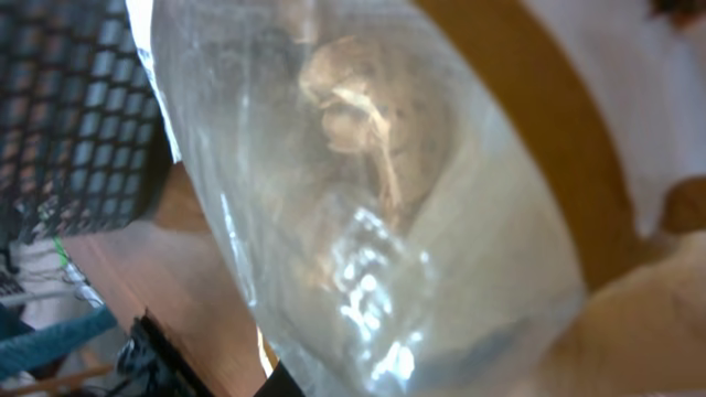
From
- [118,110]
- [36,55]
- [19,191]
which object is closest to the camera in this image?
[36,55]

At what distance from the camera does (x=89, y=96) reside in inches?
16.70

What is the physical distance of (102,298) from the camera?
0.63 meters

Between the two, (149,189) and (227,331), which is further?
(149,189)

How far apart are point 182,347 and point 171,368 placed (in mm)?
34

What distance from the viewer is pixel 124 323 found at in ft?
1.92

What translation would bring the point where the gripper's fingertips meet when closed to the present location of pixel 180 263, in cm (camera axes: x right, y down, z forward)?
(-24.2, 5.9, 41.4)

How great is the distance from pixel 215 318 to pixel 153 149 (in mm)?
254

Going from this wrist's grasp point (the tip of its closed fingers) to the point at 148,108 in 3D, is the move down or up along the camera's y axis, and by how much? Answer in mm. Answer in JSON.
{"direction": "up", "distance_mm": 155}

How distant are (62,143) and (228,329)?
0.978ft

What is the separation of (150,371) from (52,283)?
8.409 ft

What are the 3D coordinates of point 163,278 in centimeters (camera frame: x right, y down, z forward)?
(-27.6, 12.1, 52.8)

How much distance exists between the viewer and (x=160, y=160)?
526 millimetres

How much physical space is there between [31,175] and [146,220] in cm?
17.3

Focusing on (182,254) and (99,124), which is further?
(182,254)

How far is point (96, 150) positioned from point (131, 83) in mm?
97

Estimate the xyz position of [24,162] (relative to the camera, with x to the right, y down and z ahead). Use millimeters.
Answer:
(-365, -39, 398)

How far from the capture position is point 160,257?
53.5cm

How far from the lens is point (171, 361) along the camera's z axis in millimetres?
478

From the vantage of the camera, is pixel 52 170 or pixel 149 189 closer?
pixel 52 170

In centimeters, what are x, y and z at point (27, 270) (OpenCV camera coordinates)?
(-228.2, 52.1, 250.4)

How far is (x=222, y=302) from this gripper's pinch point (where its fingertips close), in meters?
0.41

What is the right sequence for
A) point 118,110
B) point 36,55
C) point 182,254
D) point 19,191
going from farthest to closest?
point 182,254 > point 118,110 > point 19,191 > point 36,55

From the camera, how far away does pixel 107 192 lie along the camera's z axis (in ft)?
1.59

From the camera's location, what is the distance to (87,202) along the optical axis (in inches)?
18.49

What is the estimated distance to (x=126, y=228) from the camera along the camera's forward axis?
594 millimetres
